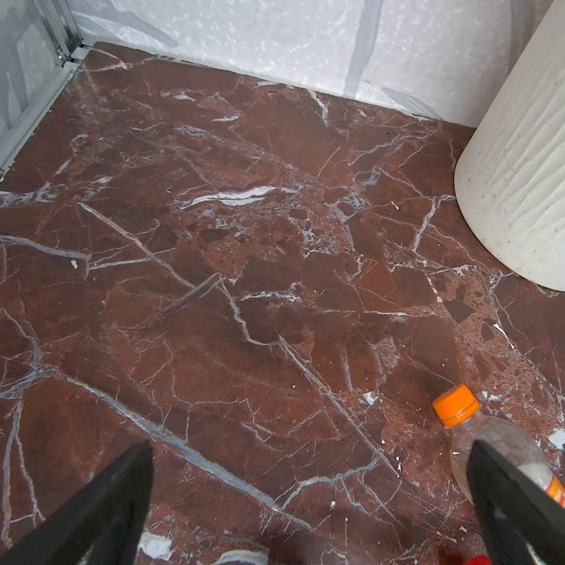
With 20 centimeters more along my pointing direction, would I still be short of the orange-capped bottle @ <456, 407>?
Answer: No.
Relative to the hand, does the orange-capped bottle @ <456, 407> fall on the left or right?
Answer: Should be right.
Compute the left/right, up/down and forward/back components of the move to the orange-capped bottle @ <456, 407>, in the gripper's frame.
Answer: Shift 11.3 centimeters right, 9.8 centimeters down and 11.0 centimeters forward.
